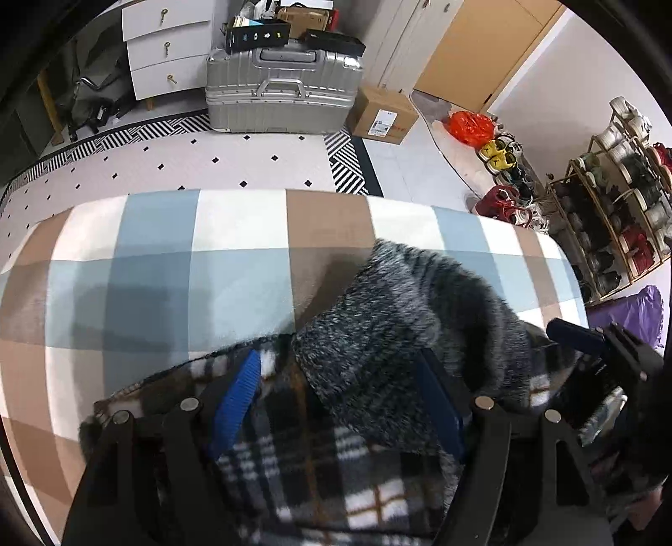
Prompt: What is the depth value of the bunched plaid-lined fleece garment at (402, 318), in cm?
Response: Around 13.0cm.

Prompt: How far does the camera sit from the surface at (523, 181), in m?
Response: Around 0.992m.

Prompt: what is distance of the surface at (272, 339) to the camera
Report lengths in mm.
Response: Around 134mm.

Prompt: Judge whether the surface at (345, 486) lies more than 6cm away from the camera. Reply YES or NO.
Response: YES.

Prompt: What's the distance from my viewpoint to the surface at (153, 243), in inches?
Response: Around 5.2in.

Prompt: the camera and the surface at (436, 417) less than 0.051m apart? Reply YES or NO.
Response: NO.

